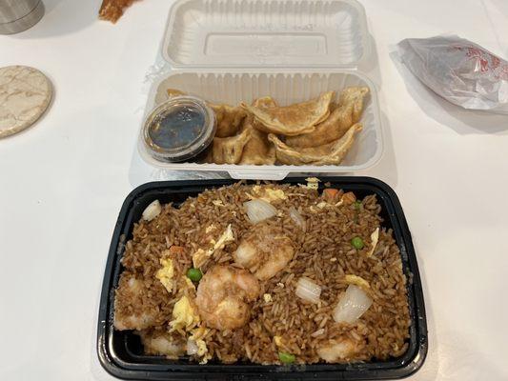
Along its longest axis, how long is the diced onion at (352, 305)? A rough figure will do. 3 cm
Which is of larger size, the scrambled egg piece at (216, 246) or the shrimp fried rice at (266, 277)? The shrimp fried rice
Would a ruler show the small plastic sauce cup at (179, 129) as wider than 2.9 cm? Yep
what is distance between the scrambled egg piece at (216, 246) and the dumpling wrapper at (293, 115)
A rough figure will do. 15 cm
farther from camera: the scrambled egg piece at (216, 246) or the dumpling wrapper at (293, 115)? The dumpling wrapper
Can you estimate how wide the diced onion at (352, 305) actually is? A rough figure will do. 2 cm
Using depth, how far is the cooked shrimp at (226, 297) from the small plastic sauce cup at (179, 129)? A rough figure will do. 16 cm
